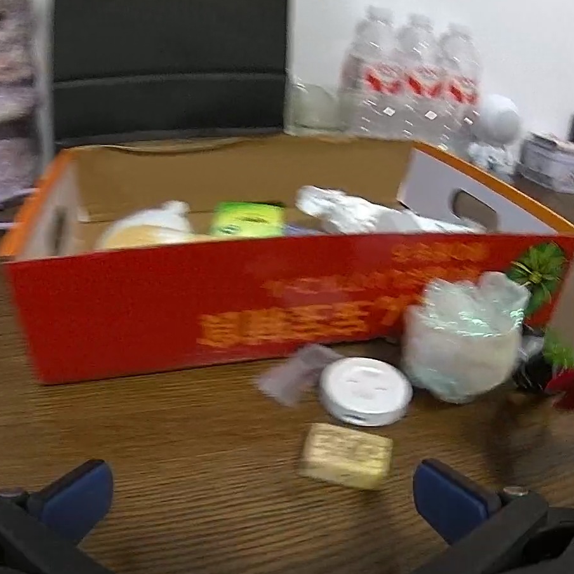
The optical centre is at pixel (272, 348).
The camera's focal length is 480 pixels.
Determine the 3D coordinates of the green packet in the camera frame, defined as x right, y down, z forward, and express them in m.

(-0.012, -0.094, 0.344)

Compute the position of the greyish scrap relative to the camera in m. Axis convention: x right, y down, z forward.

(0.016, 0.014, 0.239)

